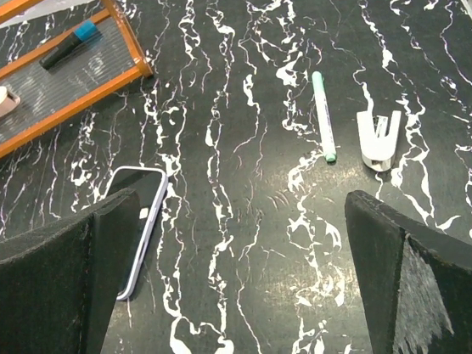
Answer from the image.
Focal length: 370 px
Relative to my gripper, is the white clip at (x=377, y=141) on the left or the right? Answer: right
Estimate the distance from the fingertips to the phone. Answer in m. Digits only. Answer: 0.320
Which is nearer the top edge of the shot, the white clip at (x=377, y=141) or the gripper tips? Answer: the white clip at (x=377, y=141)
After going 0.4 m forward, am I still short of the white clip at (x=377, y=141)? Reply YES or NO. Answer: NO
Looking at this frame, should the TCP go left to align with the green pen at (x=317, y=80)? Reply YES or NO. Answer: NO
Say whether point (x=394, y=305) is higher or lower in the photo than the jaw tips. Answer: lower
